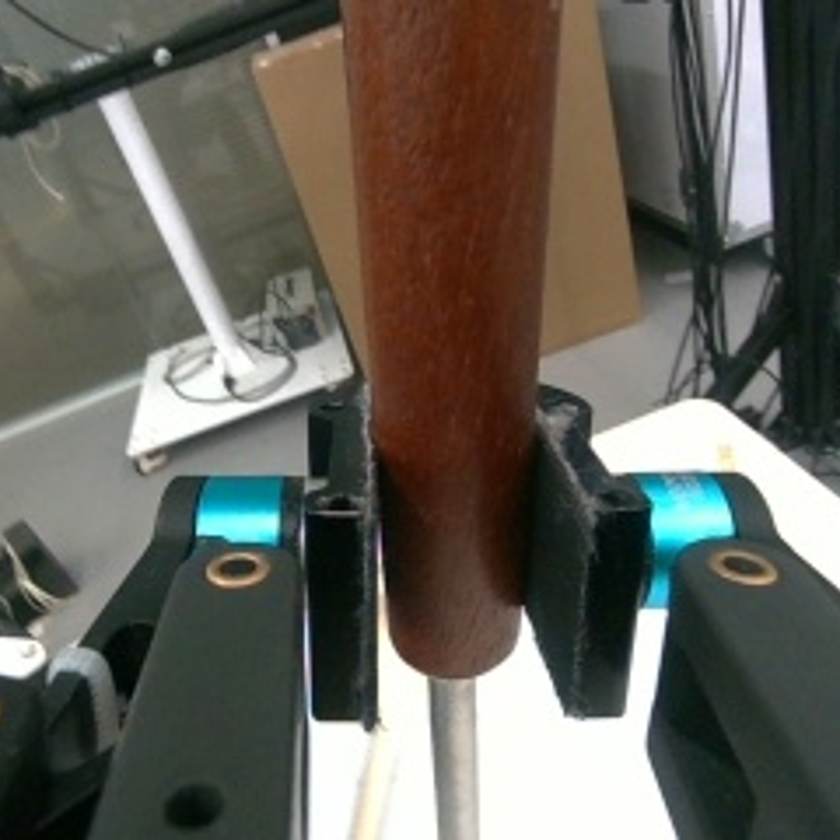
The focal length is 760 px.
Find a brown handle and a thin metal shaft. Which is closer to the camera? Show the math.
Brown handle: pixel (449, 57), depth ≈ 6.6 cm
Thin metal shaft: pixel (453, 691), depth ≈ 11.6 cm
Comparison: 6.6 < 11.6
Answer: brown handle
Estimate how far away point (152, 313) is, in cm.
258.4
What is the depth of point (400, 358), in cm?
8.3
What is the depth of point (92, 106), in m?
2.261
